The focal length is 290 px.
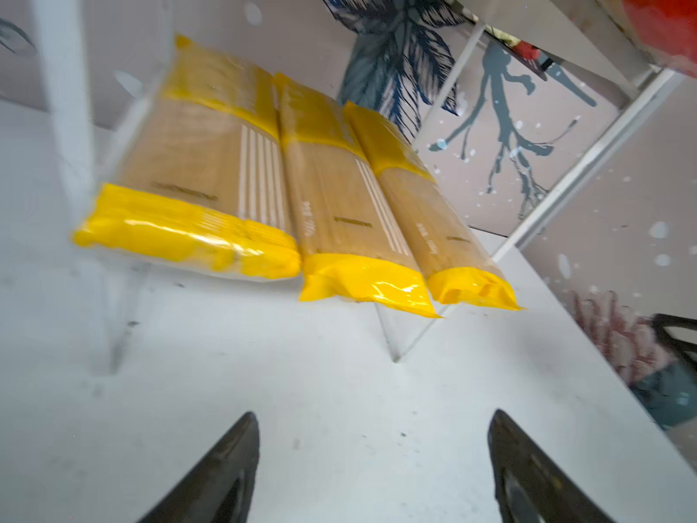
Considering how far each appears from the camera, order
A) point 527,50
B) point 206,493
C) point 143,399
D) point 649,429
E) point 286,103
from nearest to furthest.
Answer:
point 206,493
point 143,399
point 286,103
point 527,50
point 649,429

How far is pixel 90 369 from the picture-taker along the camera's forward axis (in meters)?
0.249

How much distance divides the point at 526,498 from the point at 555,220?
0.908 m

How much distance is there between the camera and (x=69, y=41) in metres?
0.109

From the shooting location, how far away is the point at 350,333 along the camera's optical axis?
372 mm

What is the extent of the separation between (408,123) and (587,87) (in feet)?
1.341

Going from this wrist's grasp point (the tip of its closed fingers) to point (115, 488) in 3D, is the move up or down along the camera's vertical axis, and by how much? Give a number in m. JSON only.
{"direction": "down", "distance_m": 0.092}

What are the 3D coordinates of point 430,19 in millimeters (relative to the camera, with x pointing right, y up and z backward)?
(137, 375, -469)

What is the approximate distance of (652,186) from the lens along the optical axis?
59.1 centimetres

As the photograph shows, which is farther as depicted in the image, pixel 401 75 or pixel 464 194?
pixel 464 194

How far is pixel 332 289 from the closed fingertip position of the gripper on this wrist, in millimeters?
74

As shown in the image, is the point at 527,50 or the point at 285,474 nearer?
the point at 285,474

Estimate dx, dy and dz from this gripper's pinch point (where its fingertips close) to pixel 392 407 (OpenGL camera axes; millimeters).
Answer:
(43, -102, -231)

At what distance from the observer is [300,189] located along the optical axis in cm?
20.2

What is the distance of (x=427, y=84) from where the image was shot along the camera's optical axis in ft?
1.767

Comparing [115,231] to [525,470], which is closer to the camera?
[525,470]

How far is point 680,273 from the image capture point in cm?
53.8

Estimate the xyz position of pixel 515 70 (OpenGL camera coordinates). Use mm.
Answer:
(333, 354, -548)

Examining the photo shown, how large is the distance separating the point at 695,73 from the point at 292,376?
0.348 m

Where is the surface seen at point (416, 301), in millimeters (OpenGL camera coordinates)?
(41, -22, -172)

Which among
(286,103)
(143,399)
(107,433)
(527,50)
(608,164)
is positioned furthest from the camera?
(608,164)

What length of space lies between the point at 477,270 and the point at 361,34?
444 millimetres

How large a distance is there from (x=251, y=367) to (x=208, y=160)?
0.196 m

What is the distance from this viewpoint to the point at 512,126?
630mm

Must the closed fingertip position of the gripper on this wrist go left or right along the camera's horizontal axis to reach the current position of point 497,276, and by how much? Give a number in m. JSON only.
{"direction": "right", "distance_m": 0.104}

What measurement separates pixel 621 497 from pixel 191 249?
0.572 meters

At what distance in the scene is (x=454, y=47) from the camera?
1.655 ft
